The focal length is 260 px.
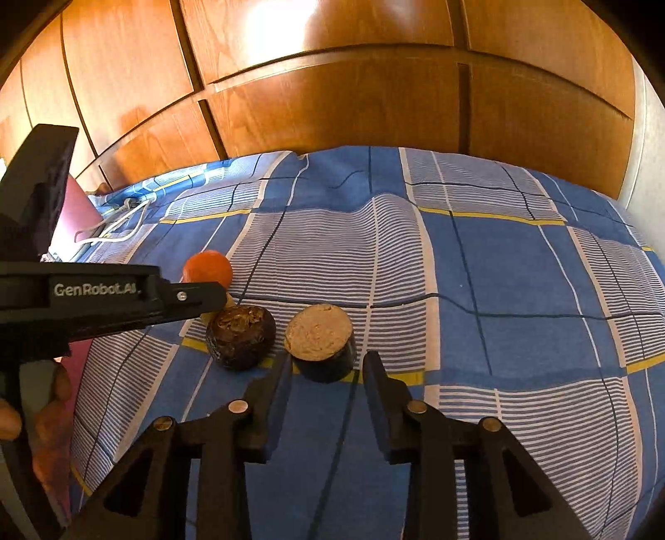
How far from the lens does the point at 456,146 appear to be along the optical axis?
0.29 m

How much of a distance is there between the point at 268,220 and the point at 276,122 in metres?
0.20

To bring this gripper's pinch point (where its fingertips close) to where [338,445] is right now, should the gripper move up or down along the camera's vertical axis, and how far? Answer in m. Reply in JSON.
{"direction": "down", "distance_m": 0.038}

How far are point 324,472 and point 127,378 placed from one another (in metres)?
0.16

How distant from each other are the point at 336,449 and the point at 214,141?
0.46 m

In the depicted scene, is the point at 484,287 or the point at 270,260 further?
the point at 270,260

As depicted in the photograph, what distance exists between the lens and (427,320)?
131 millimetres

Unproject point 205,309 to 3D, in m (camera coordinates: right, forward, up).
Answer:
(-0.069, 0.133, -0.011)

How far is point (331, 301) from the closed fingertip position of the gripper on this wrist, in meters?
0.05

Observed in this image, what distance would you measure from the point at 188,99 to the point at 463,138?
1.448 ft

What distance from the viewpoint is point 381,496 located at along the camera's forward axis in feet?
0.27

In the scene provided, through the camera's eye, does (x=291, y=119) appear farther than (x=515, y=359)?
Yes

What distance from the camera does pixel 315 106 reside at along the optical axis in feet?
0.96

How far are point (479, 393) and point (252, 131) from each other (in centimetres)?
42.5

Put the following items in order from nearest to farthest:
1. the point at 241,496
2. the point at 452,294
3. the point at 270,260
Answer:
1. the point at 241,496
2. the point at 452,294
3. the point at 270,260

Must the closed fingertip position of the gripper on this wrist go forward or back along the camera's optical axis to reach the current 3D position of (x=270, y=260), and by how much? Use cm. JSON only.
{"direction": "forward", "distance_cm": 7.3}

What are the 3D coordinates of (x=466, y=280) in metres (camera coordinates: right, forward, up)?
(0.096, 0.157, 0.006)

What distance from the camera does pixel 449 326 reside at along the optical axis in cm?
12.6

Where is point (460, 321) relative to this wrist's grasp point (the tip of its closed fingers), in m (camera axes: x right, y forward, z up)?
(0.075, 0.001, 0.018)

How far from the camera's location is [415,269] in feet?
0.51

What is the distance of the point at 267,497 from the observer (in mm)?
89

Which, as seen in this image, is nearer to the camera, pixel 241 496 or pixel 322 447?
pixel 241 496

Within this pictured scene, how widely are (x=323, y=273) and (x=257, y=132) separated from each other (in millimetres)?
299

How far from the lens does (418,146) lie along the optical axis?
0.31m

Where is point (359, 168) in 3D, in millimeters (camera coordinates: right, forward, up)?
(36, 259, 135)

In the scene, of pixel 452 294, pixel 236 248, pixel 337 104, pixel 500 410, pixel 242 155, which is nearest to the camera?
pixel 500 410

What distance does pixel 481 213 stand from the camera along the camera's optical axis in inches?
7.74
